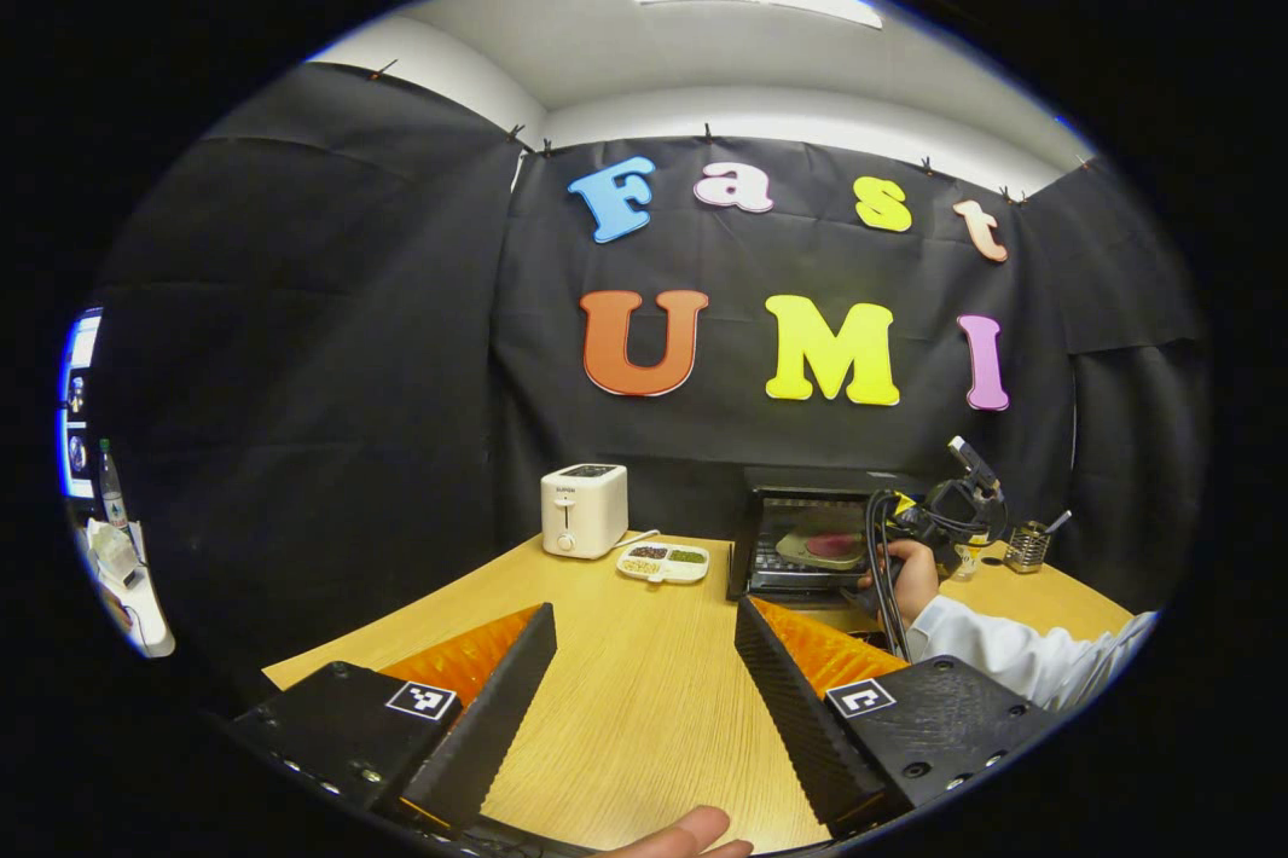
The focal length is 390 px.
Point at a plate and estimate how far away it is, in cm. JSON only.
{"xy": [821, 548], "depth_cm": 53.3}
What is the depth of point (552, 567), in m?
0.591
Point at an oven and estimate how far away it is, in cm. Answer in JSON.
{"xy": [805, 483], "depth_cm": 48.4}
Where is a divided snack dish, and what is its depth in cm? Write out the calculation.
Position in the image: (666, 561)
Edge pixels: (616, 563), (709, 563)
Size in pixels = 709 - 616 = 93 px
Real size ≈ 15.0 cm
Distance = focal length × real size / size in pixels = 390 × 15.0 / 93 = 62.9 cm
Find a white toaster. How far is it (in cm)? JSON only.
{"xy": [584, 509], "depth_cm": 61.2}
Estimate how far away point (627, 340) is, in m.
0.895
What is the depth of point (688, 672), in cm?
33.1
